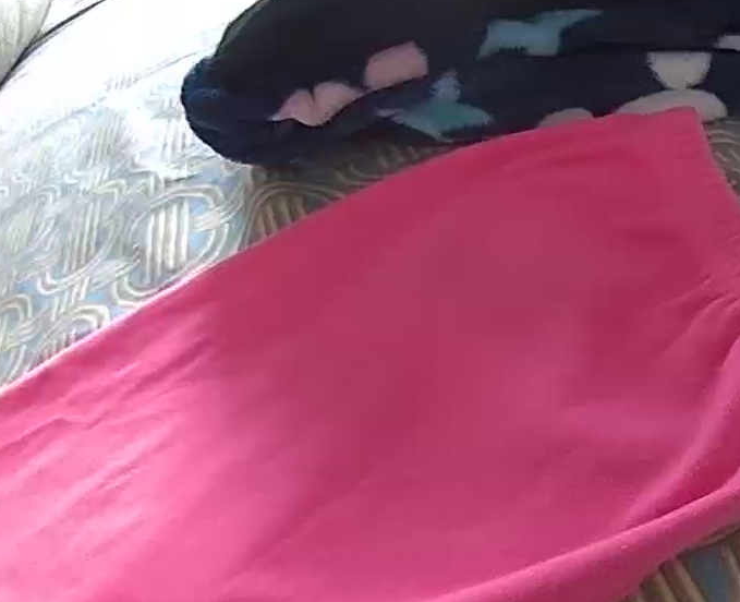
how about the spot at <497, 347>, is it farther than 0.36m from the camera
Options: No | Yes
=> No
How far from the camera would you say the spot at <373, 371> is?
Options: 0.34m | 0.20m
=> 0.20m
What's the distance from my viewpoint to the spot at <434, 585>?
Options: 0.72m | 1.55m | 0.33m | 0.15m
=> 0.15m
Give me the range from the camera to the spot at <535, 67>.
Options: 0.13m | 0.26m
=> 0.26m
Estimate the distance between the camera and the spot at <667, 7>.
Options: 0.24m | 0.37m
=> 0.24m
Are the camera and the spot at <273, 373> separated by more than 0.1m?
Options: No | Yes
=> Yes
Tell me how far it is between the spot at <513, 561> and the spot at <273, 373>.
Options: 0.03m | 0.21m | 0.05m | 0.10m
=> 0.10m
